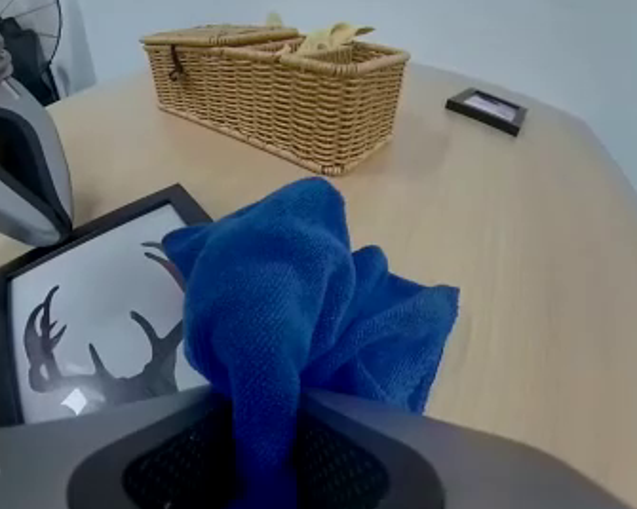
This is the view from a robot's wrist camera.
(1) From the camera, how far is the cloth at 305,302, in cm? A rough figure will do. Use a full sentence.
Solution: The estimated depth of the cloth at 305,302 from the camera is 10 centimetres.
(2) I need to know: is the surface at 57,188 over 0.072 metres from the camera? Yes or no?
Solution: Yes
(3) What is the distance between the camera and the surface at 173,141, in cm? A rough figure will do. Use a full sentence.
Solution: The camera is separated from the surface at 173,141 by 27 centimetres.
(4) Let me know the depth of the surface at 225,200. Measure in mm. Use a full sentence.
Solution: In this image, the depth of the surface at 225,200 is roughly 204 millimetres.
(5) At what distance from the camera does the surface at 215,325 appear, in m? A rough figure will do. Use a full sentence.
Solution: The camera sees the surface at 215,325 at a depth of 0.09 metres.
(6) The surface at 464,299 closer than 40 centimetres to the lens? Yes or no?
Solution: Yes
